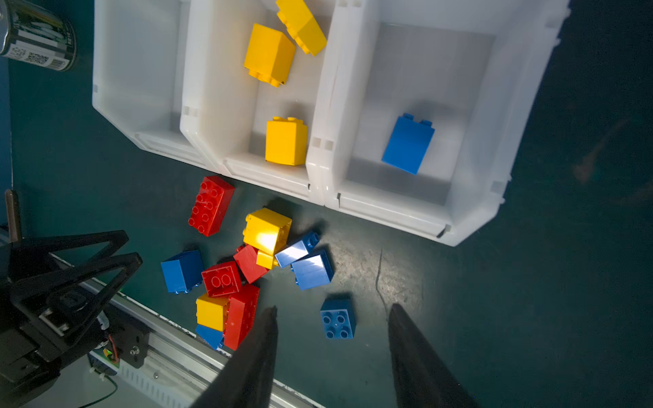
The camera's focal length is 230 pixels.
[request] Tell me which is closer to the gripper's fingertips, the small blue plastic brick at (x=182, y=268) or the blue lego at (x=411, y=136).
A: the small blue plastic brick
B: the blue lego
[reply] B: the blue lego
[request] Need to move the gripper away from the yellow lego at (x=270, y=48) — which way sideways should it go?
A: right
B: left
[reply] A: right
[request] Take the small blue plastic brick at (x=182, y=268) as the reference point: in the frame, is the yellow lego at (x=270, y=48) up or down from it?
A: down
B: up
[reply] B: up
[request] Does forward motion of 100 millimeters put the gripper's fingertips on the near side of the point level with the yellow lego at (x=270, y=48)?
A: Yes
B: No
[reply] A: Yes
